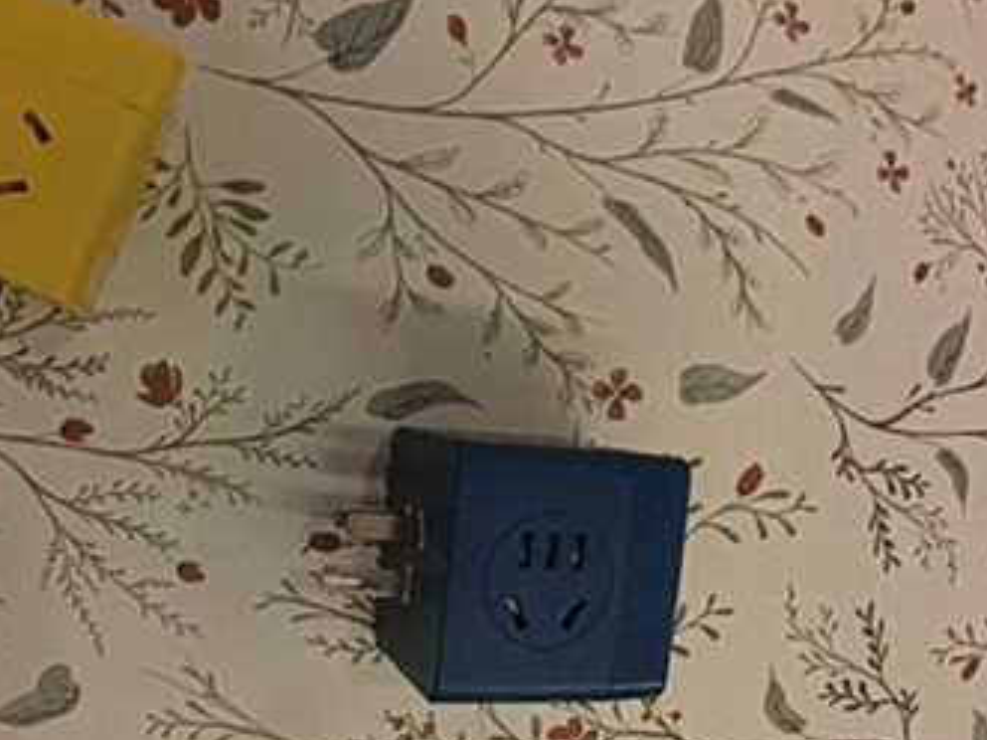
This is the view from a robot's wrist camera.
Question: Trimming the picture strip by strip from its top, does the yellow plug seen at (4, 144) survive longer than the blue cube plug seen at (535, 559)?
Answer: No.

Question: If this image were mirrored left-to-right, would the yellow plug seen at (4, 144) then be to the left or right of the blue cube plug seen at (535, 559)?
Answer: Right.

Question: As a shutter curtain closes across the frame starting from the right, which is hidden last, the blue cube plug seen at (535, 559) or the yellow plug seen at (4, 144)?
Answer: The yellow plug.

